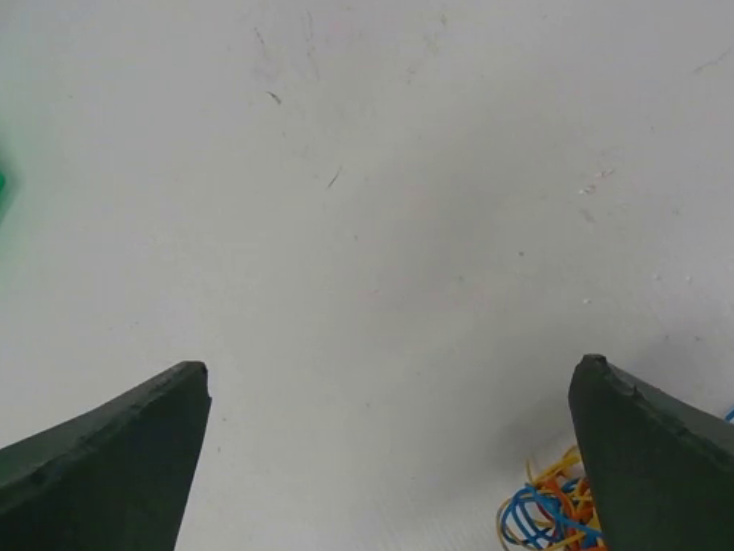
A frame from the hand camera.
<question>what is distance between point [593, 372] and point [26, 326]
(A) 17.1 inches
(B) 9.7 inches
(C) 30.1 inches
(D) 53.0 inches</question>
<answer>(A) 17.1 inches</answer>
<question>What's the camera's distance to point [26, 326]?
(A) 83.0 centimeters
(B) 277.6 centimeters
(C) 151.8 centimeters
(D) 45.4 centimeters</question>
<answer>(D) 45.4 centimeters</answer>
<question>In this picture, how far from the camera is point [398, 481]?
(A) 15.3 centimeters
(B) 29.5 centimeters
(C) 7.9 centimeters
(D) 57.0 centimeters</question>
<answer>(B) 29.5 centimeters</answer>
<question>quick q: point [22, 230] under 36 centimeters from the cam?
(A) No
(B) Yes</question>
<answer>(A) No</answer>
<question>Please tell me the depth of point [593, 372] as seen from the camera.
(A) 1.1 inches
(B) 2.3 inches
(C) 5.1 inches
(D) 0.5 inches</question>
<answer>(C) 5.1 inches</answer>
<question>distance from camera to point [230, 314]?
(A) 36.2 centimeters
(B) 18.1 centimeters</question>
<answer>(A) 36.2 centimeters</answer>
